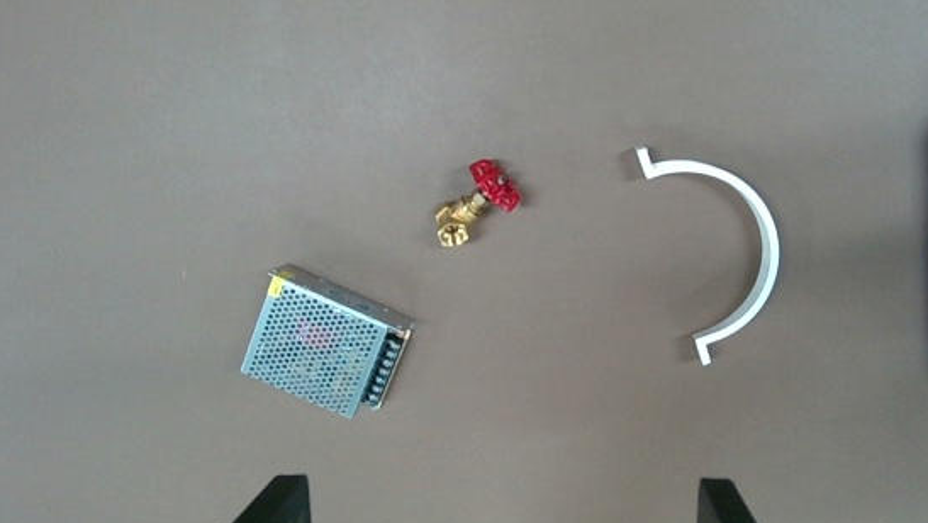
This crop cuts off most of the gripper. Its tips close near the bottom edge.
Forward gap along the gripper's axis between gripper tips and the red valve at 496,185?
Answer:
37.9 cm.
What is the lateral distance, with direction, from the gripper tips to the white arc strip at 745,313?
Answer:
My estimate is 18.3 cm right.
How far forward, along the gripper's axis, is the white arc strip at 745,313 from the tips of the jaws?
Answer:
Approx. 40.5 cm.
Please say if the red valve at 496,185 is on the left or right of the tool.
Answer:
For the red valve at 496,185, it's left.
